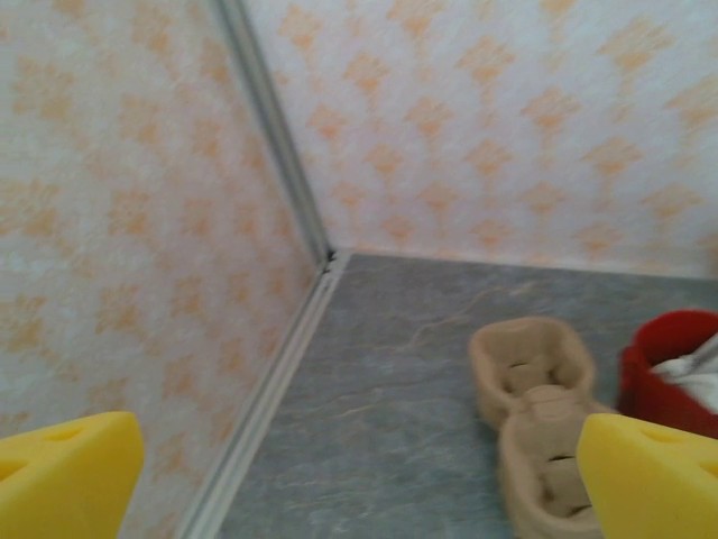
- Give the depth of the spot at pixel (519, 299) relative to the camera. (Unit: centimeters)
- 59.9cm
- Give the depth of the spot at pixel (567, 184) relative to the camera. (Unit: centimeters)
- 55.9cm
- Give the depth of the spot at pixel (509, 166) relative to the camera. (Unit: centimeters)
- 56.8cm
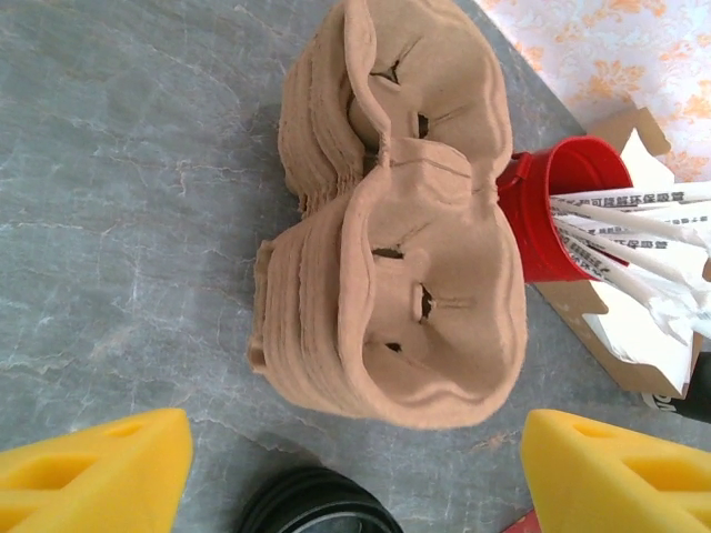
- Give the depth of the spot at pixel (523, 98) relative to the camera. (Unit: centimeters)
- 42.6cm
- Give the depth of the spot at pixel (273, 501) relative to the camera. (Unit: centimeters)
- 22.8cm
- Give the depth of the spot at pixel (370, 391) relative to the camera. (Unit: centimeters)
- 15.7cm
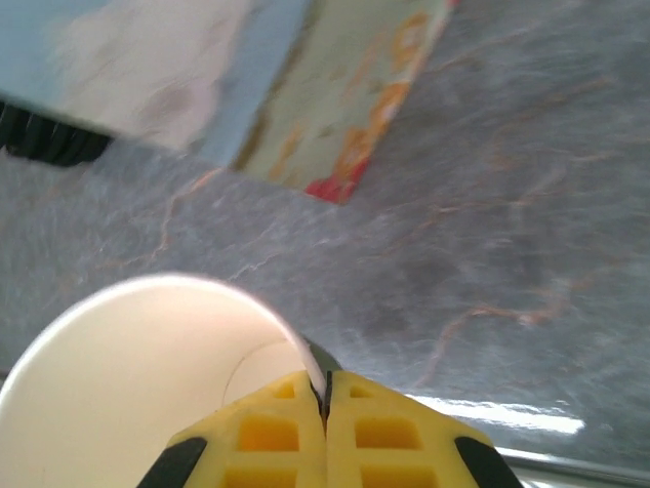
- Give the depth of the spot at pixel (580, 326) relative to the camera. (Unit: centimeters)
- 21.7cm
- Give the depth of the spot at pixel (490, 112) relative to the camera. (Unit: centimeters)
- 23.7cm
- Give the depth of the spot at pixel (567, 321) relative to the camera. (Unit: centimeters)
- 22.0cm
